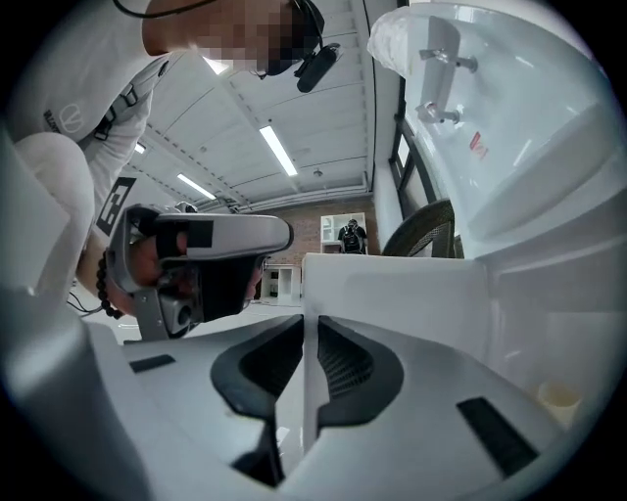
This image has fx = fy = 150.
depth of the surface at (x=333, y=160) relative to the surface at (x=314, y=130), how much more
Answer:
Estimated 0.69 m.
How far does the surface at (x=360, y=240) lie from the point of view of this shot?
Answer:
I'd say 2.29 m.
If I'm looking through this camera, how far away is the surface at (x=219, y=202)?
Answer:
About 4.02 m from the camera.
